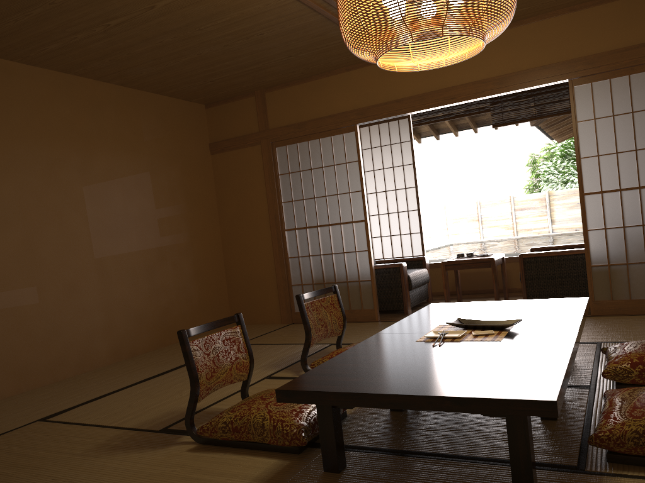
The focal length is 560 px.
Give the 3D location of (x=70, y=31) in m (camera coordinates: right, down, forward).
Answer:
(-1.74, -1.52, 3.84)

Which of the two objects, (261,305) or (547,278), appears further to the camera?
(261,305)

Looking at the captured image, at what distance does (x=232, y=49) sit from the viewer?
15.0 feet

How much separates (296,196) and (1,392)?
250 inches

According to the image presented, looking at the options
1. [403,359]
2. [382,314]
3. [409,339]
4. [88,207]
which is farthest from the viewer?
[382,314]

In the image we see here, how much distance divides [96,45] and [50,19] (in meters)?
0.55

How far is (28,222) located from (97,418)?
184 cm

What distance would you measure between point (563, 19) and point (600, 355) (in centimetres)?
276

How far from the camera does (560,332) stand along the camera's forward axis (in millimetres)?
2532

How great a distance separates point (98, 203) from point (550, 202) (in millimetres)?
9779

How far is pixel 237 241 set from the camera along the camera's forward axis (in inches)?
244

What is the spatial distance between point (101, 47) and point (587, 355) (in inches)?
158

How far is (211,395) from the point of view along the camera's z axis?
11.4 feet

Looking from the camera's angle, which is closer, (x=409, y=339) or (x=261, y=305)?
(x=409, y=339)

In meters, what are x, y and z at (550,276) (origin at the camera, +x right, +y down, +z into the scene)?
(2.05, 0.21, 5.03)

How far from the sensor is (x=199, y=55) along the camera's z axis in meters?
4.61

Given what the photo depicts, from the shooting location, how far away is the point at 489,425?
2.46 m

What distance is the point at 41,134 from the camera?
4.44 metres

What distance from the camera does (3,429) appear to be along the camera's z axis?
10.6ft

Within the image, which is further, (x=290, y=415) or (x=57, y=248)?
(x=57, y=248)

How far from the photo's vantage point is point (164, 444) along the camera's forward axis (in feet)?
8.85

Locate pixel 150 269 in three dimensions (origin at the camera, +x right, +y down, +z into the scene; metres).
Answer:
(-1.64, 0.16, 5.33)

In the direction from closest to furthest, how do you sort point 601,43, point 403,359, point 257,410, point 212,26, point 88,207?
point 403,359
point 257,410
point 212,26
point 601,43
point 88,207
